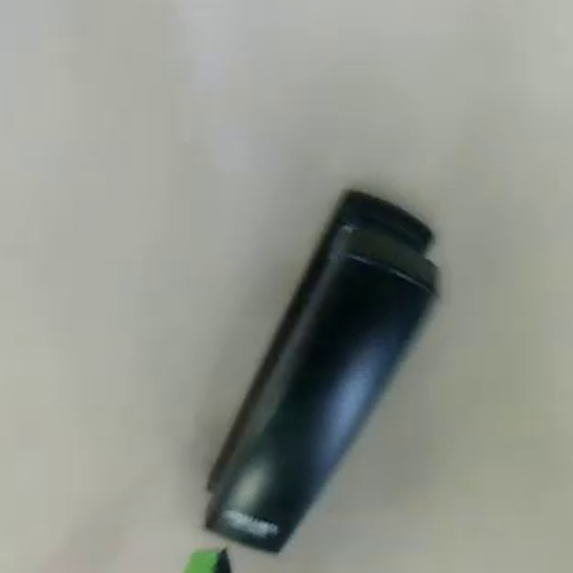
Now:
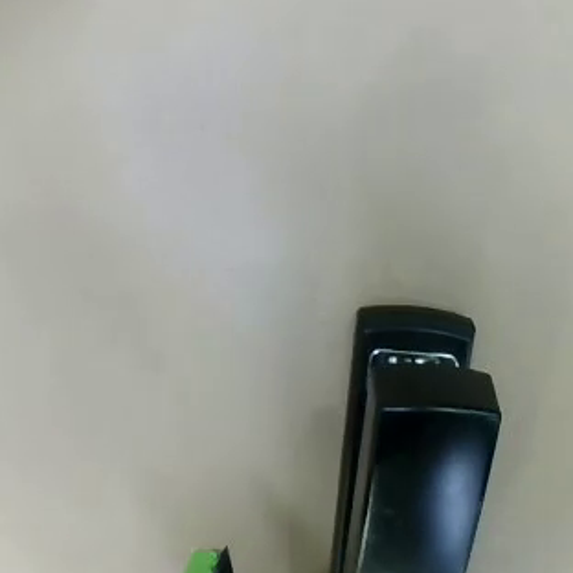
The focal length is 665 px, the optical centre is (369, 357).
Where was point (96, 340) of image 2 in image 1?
[114, 142]
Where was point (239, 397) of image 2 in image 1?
[218, 230]
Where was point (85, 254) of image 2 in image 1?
[133, 67]
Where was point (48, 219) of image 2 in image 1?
[113, 28]
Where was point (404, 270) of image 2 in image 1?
[392, 173]
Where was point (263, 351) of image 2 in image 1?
[252, 198]
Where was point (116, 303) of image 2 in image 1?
[144, 117]
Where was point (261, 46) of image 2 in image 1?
out of view
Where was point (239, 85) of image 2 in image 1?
out of view
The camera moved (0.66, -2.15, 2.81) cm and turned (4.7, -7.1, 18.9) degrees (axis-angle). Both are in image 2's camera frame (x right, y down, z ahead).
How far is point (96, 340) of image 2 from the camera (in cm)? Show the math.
In image 1: (114, 142)
Lens distortion: too large to triangulate
Estimated depth ≈ 18.2 cm
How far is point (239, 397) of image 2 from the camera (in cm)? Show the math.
In image 1: (218, 230)
Lens distortion: small
Without the rotation = (218, 230) rotated by (-4.7, 7.1, -18.9) degrees = (279, 328)
Disparity in y = 328 − 397 = -69 px
Pixels from centre = 328 − 357 = -29 px
Depth = (focal length × move down − pixels from centre × move ahead) ÷ disparity = (665 × (-2.15) − (-29) × 2.81) ÷ (-69) = (-1429.75 − (-81.49)) ÷ (-69) = -1348.26 ÷ (-69) = 19.5 cm
